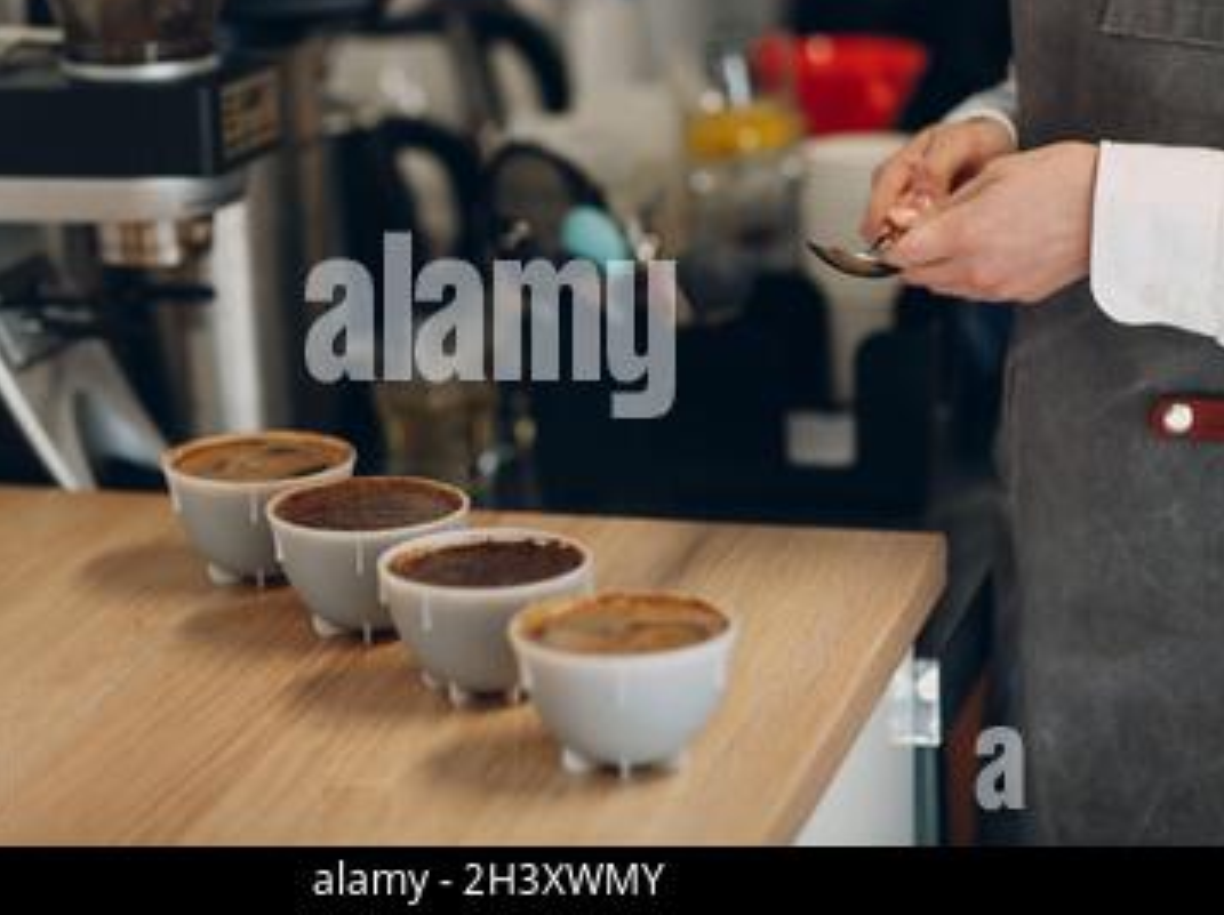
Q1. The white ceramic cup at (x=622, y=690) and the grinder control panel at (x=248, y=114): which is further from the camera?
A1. grinder control panel

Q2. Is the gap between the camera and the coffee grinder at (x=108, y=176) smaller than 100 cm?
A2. no

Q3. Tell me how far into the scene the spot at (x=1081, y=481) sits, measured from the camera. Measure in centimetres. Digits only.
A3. 201.6

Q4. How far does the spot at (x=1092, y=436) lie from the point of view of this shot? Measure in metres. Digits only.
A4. 2.005

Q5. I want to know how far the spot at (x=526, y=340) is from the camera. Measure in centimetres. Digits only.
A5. 224.7

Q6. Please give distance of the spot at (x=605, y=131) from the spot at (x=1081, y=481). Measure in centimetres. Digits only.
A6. 59.5

